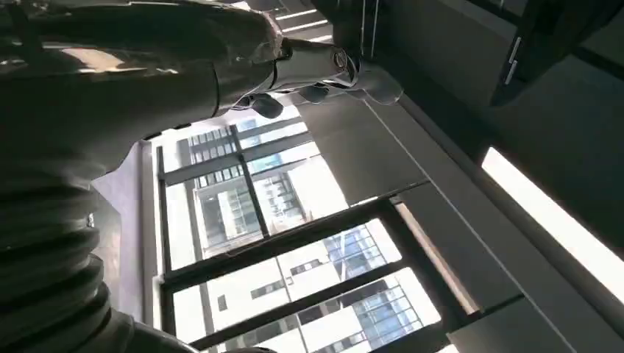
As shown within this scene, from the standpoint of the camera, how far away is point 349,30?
3527 mm

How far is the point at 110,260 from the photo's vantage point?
80.6 centimetres

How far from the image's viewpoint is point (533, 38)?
2.072 ft

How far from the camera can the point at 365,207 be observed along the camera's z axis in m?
2.81

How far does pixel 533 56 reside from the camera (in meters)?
0.66

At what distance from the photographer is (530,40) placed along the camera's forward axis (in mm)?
634

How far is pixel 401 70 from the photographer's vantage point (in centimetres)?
342.1
